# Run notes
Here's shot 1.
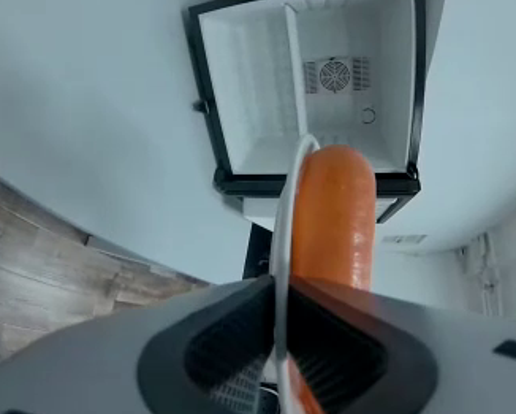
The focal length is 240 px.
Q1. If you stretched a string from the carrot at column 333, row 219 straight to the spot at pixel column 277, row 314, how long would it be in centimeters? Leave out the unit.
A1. 5.4

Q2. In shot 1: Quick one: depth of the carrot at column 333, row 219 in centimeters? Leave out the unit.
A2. 12.0

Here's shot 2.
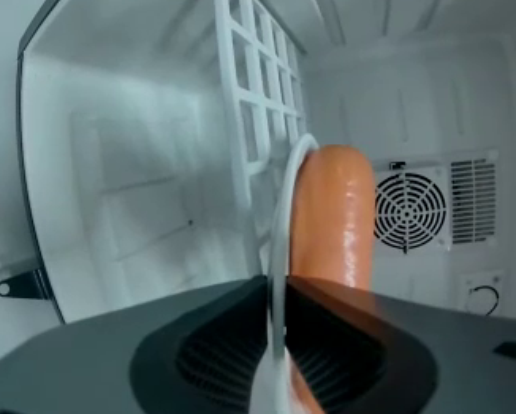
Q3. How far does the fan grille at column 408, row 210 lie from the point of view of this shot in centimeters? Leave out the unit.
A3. 21.8

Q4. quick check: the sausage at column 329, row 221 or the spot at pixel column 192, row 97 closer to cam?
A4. sausage at column 329, row 221

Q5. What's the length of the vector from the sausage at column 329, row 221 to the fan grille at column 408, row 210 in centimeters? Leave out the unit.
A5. 15.1

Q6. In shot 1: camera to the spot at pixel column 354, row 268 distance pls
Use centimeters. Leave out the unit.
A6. 12.0

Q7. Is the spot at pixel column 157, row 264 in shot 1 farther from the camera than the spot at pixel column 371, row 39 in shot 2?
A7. yes

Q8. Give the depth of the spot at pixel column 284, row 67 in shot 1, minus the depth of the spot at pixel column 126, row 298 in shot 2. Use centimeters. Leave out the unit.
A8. 36.6

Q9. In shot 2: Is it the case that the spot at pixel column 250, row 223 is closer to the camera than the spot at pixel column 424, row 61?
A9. yes

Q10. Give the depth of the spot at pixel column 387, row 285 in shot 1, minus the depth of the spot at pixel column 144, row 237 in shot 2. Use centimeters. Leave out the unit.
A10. 307.7

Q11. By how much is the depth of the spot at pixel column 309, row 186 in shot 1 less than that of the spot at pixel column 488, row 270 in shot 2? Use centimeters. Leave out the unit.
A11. 7.6

